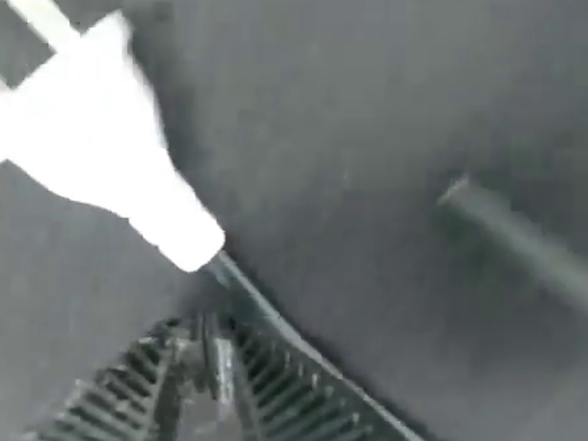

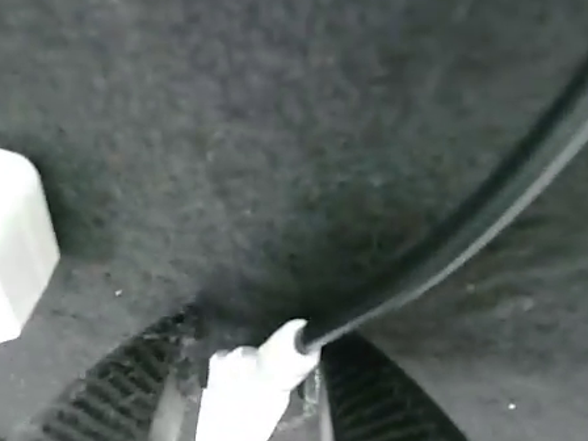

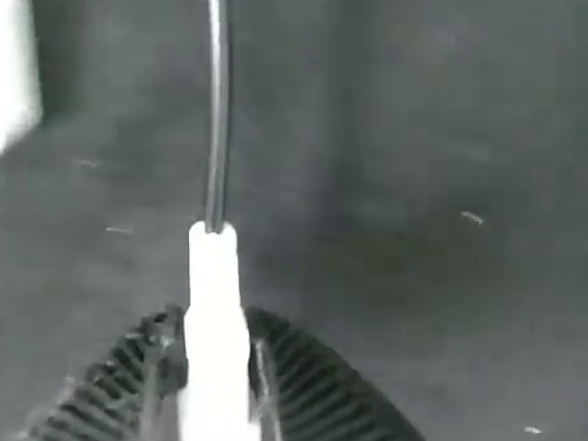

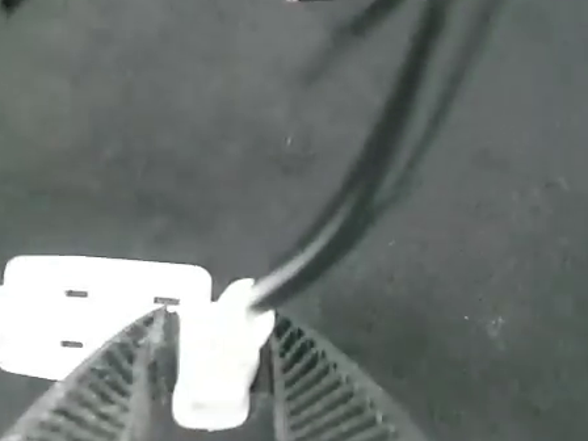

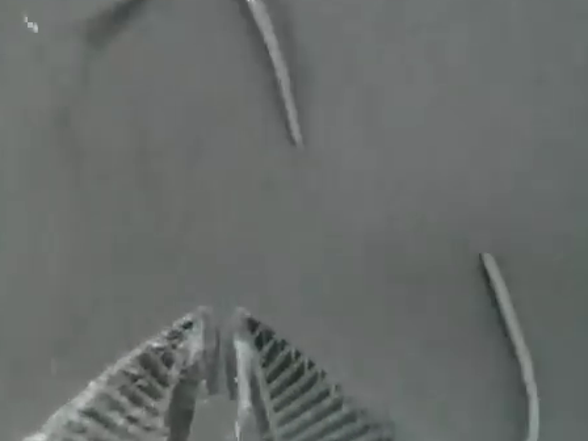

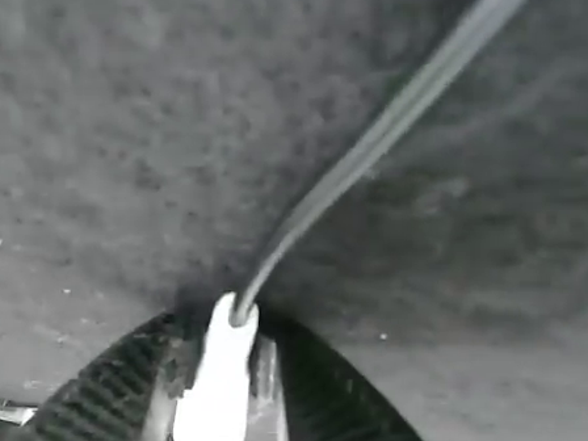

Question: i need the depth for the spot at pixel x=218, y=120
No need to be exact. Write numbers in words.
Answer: seventy millimetres

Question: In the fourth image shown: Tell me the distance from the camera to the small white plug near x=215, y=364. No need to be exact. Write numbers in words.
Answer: one hundred eighteen millimetres

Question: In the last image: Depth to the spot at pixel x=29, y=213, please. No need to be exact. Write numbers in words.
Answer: ninety-nine millimetres

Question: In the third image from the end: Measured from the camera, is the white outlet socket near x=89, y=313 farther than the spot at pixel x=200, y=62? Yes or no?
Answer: no

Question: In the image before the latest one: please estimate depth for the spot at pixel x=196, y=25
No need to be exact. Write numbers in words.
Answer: two hundred thirty-eight millimetres

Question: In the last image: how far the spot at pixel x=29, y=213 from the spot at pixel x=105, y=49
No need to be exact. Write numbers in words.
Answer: forty-six millimetres

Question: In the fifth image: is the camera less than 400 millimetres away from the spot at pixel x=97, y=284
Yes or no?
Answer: yes

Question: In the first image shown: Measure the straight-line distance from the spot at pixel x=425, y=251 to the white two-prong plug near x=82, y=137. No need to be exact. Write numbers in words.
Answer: sixty-one millimetres

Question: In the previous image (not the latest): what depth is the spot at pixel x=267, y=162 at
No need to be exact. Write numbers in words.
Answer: two hundred fifty-two millimetres

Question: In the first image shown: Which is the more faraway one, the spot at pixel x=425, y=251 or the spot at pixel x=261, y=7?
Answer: the spot at pixel x=425, y=251

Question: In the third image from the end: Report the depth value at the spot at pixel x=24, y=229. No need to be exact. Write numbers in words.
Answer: one hundred fifty-five millimetres

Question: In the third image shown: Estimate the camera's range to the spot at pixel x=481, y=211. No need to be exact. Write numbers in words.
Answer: one hundred thirty-five millimetres

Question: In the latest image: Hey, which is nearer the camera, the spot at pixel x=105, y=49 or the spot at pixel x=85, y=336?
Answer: the spot at pixel x=105, y=49

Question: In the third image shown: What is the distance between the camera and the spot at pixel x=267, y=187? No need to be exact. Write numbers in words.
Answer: one hundred thirty-two millimetres

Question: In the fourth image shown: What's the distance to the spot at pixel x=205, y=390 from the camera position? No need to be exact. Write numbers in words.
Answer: one hundred eighteen millimetres

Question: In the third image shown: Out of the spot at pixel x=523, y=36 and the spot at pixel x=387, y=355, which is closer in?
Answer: the spot at pixel x=523, y=36

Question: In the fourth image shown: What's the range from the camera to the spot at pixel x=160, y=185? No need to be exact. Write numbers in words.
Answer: one hundred sixty millimetres

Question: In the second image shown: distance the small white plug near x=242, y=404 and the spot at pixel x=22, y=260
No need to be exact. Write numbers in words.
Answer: fifty-two millimetres

